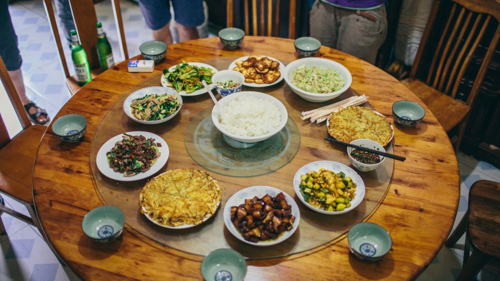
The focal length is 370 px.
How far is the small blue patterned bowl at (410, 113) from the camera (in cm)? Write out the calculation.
Endpoints: (392, 113), (425, 113)
Real size ≈ 20.7 cm
Size in pixels = 425 − 392 = 33 px
Depth = focal length × real size ÷ size in pixels = 370 × 20.7 ÷ 33 = 232.1 cm
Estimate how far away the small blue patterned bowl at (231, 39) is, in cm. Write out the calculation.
Endpoints: (218, 35), (244, 35)
Real size ≈ 21.1 cm
Size in pixels = 244 − 218 = 26 px
Depth = focal length × real size ÷ size in pixels = 370 × 21.1 ÷ 26 = 300.3 cm
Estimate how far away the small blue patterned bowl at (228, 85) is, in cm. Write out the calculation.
Endpoints: (213, 84), (243, 74)
Real size ≈ 21.0 cm
Size in pixels = √((243 − 213)² + (84 − 74)²) = 32 px
Depth = focal length × real size ÷ size in pixels = 370 × 21.0 ÷ 32 = 242.8 cm
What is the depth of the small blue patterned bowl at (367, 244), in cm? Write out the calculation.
Endpoints: (347, 241), (392, 241)
Real size ≈ 19.6 cm
Size in pixels = 392 − 347 = 45 px
Depth = focal length × real size ÷ size in pixels = 370 × 19.6 ÷ 45 = 161.2 cm
